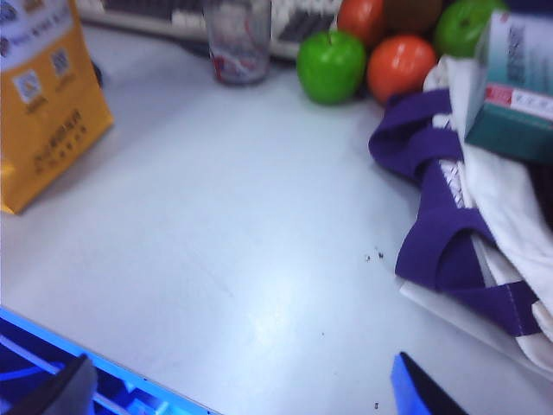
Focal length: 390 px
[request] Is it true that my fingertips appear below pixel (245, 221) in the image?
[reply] Yes.
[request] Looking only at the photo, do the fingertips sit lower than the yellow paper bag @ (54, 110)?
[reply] Yes.
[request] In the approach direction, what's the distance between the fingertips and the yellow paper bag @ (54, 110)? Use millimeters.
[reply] 264 mm ahead.
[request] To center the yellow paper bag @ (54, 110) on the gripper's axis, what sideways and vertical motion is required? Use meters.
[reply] To line the gripper up with the yellow paper bag @ (54, 110) in its own frame, it should move 0.190 m left and 0.025 m down.
